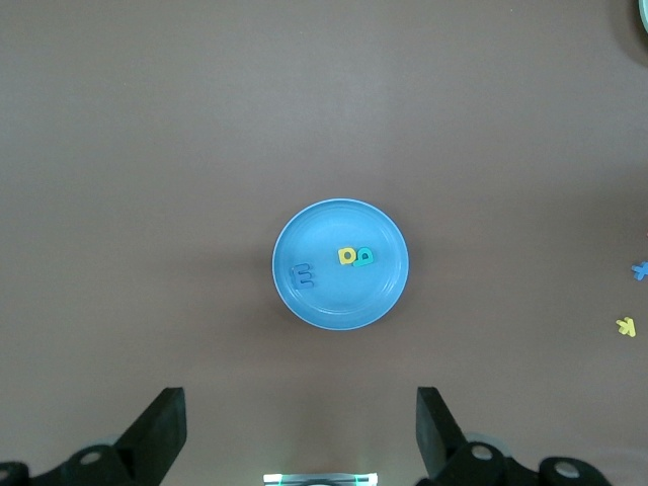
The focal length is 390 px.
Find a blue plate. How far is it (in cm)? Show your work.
Location: (340, 262)
Opposite edges: (272, 264), (408, 264)
Apparent size = 408 − 272 = 136 px
Actual size ≈ 19.7 cm
Distance from the camera = focal length × actual size ÷ apparent size = 390 × 19.7 ÷ 136 = 56.5 cm
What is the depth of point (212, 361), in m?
0.623
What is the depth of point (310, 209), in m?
0.553
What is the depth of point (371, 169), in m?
0.568
